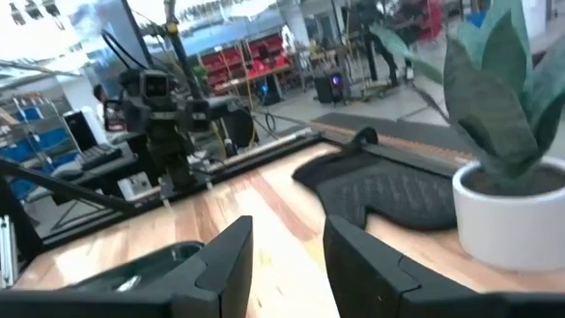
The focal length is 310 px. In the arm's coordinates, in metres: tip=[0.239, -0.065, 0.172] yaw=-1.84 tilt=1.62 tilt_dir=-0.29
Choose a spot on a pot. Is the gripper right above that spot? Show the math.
Pot: at (510, 226)
Going straight down, the gripper lands: below the image
Gap right in the image ≈ 0.177 m
Gap up in the image ≈ 0.147 m
Image right, in the arm's axes = (cos(yaw), sin(yaw)) = (cos(-1.84), sin(-1.84)) = (-0.266, -0.964)
Image up, in the arm's axes = (-sin(yaw), cos(yaw)) = (0.964, -0.266)
Move = gap right × image right + gap up × image up = 0.177 × (-0.266, -0.964) + 0.147 × (0.964, -0.266) = (0.095, -0.210) m
New position = tip + move = (0.239, -0.065) + (0.095, -0.210) = (0.334, -0.275) m
Length of the move = √(0.095² + (-0.210)²) = 0.230 m
Lined up (within 0.02 m)? 0.230 ≥ 0.02, so no
